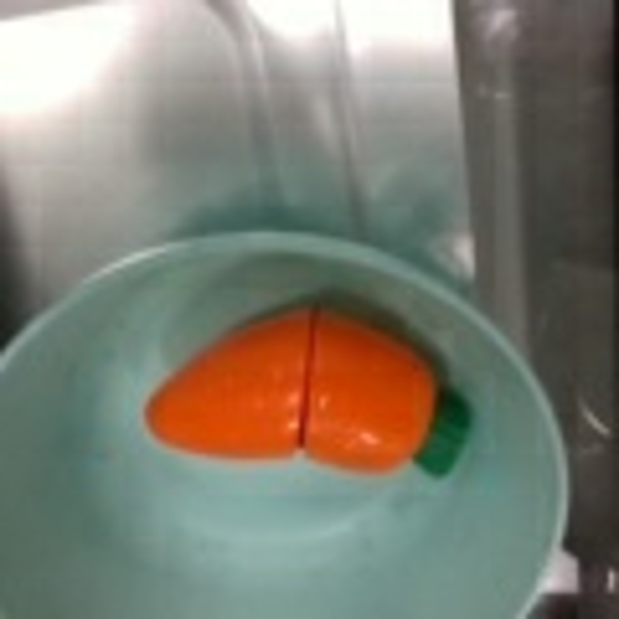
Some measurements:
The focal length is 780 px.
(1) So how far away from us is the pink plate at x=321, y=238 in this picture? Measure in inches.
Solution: This image doesn't seem to have a pink plate in it.
(2) Distance between point x=539, y=54 and the carrot at x=301, y=404 please
Measure in inches.
Solution: About 4.0in.
